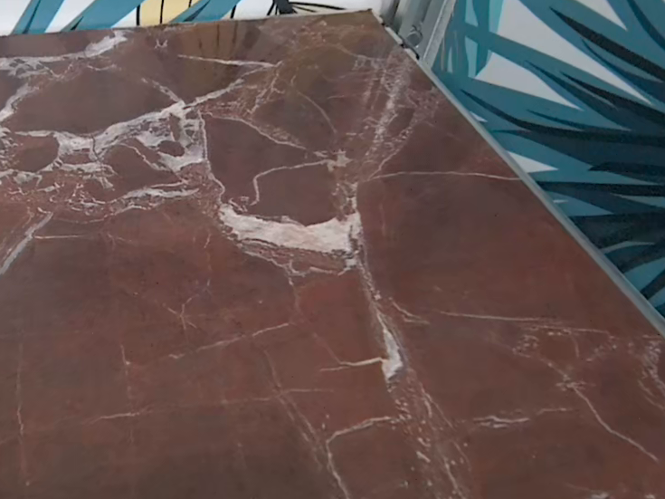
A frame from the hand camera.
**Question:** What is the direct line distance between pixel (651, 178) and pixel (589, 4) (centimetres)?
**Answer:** 9.5 cm

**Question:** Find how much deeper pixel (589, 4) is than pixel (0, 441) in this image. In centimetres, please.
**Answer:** 21.5 cm

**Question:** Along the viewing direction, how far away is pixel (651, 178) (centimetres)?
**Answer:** 38.2 cm

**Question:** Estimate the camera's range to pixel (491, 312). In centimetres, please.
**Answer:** 28.9 cm

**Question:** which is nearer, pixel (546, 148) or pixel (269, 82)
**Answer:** pixel (269, 82)

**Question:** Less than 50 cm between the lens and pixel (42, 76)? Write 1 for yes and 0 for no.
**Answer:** 1

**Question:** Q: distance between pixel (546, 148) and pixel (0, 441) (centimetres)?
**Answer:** 36.1 cm

